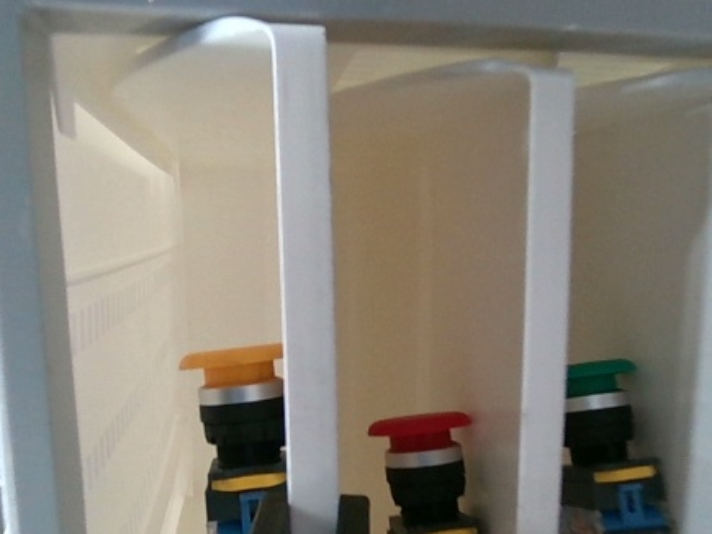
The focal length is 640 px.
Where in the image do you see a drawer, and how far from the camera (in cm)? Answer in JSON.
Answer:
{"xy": [303, 292], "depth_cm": 14.8}

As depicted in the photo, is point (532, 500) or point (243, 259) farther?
point (243, 259)

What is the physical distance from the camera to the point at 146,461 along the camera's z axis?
12.06 inches

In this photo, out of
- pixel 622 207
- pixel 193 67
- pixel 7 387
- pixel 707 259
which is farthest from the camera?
pixel 622 207

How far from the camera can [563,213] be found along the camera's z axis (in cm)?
16.9

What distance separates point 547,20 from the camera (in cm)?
15.7

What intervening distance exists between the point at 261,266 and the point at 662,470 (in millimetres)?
311

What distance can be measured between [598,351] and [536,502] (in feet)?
0.341

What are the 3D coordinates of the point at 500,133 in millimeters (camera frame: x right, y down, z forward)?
(42, -39, 189)

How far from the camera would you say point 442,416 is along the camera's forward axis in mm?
227

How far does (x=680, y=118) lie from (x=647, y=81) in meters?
0.033

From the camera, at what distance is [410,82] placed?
18.4 centimetres

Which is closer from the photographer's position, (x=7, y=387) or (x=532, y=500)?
(x=7, y=387)

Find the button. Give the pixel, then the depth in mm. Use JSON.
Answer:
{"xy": [238, 408], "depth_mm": 212}

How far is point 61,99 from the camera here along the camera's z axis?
164 mm

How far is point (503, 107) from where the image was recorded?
0.184 metres

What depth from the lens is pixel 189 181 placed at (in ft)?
1.470

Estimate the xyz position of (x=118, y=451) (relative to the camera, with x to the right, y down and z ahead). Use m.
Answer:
(-0.093, 0.072, 0.243)

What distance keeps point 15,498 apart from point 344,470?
0.423ft
